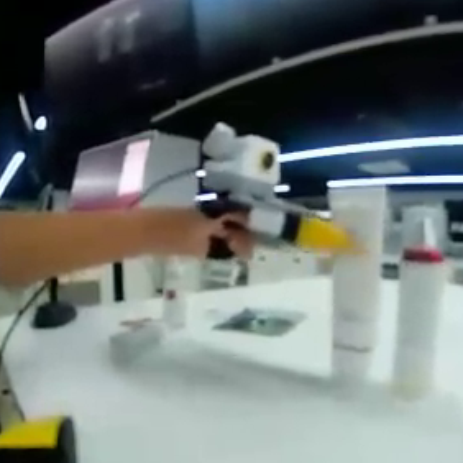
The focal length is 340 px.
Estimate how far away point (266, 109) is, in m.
4.356
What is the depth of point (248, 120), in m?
4.741
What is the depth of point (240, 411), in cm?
26.1
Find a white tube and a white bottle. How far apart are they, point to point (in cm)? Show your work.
White tube: pixel (358, 210), depth ≈ 30.9 cm
White bottle: pixel (424, 270), depth ≈ 26.9 cm
Offset in the image plane ≈ 7.2 cm
Depth offset = 30.9 - 26.9 = 4.0 cm
Distance = √(offset in the image plane² + depth offset²) = √(7.2² + 4.0²) = 8.2 cm
